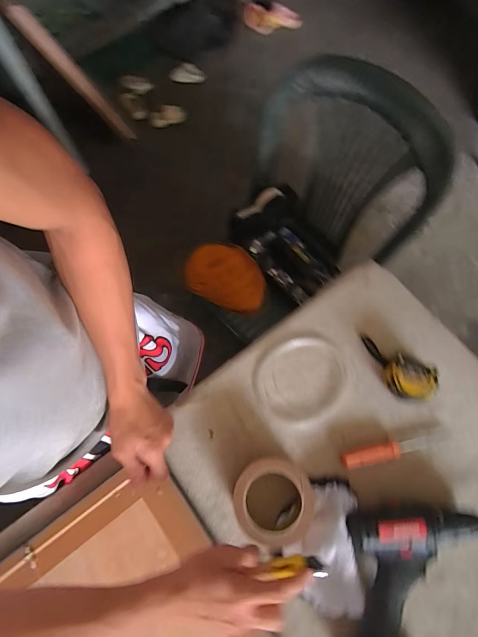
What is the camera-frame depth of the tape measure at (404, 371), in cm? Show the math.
Edges: (360, 339), (438, 378)
True span parallel to the image plane ≈ 14.0 cm
Span in the image = sqrt((438 - 360)^2 + (378 - 339)^2) = 87 px
Focal length ≈ 330 px
Distance from the camera = focal length * true span / span in the image = 330 * 14.0 / 87 = 53.1 cm
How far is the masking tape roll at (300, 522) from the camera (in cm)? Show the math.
Edges: (273, 456), (273, 552)
True span parallel to the image plane ≈ 13.5 cm
Span in the image = 552 - 456 = 96 px
Distance from the camera = focal length * true span / span in the image = 330 * 13.5 / 96 = 46.4 cm
